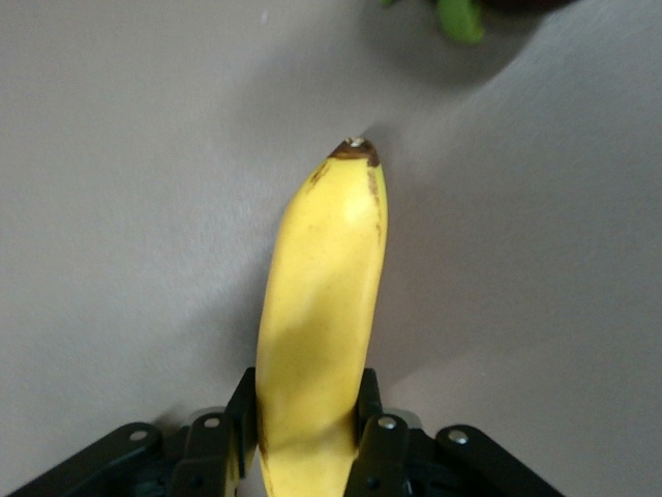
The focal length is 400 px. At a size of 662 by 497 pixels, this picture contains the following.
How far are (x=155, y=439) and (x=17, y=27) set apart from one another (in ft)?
0.515

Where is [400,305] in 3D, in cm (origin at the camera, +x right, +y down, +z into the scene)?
(2.7, 2.1, 16.3)

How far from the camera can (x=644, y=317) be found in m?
0.158

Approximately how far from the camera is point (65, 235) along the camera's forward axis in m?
0.165

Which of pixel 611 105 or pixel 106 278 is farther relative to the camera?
pixel 106 278

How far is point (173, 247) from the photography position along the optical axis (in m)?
0.163

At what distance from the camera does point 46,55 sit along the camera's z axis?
0.150 meters

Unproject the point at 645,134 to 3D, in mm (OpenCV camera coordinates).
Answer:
(113, -43, 144)

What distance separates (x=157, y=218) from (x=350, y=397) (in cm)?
10.2

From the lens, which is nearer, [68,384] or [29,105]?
[29,105]

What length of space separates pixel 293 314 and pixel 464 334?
0.079m

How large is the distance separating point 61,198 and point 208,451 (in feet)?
0.407

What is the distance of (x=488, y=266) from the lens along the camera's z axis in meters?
0.158

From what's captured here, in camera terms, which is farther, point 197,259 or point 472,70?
point 197,259

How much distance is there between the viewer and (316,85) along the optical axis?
0.147m

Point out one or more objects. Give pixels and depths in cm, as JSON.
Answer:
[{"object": "banana", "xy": [322, 312], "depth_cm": 12.2}]

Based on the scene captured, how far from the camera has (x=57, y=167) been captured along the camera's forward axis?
15.9cm

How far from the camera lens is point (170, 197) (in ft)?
0.522
